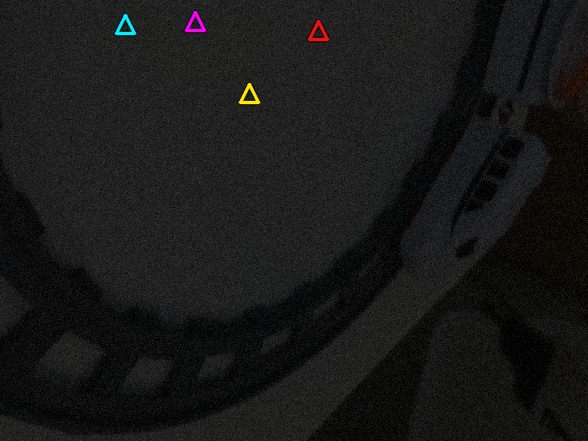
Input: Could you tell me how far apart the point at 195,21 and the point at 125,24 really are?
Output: 0.6 in
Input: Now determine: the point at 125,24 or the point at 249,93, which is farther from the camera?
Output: The point at 249,93
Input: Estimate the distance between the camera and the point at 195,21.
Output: 2.8 in
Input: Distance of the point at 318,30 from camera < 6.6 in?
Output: Yes
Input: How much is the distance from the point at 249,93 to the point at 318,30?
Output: 1.1 in
